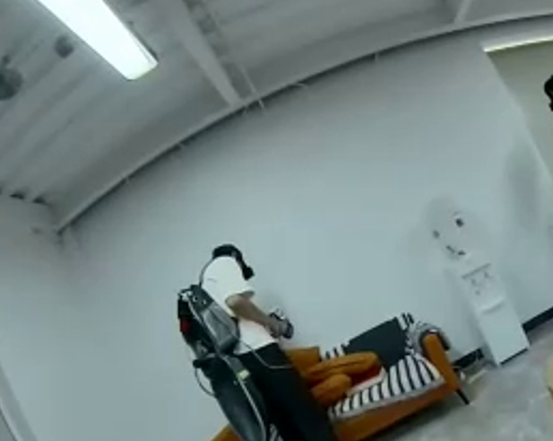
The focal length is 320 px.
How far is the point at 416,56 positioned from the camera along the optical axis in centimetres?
276.2

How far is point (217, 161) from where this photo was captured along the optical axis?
2.926m

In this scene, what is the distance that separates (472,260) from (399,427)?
1.303 meters

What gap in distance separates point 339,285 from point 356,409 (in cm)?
101.7

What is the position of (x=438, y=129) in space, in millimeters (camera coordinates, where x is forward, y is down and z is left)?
(2566, -832, -1263)

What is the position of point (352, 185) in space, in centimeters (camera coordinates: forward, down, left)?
(261.3, -29.1, -57.5)

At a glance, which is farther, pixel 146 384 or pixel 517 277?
pixel 146 384

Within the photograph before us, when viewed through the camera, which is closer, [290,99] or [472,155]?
[472,155]

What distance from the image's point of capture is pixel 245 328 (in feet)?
5.354

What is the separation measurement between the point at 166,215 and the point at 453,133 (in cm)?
245.3

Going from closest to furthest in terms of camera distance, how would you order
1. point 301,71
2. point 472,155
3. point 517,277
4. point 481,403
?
point 481,403, point 517,277, point 472,155, point 301,71

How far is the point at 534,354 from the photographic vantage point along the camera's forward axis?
5.195 ft

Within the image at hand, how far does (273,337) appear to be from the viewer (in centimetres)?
164.0

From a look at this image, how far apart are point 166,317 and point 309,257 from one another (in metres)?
1.279

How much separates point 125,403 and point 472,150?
368.5 centimetres

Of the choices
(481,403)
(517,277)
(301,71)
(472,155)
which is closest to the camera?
(481,403)

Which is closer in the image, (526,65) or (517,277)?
(517,277)

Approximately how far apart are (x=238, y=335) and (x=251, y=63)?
214.7 centimetres

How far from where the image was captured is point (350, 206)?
2.580 meters

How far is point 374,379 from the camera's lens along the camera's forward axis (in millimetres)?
1787

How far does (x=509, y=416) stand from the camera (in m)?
1.138

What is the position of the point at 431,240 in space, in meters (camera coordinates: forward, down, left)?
(2.369, 0.114, -1.180)

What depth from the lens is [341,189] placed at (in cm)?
262.6
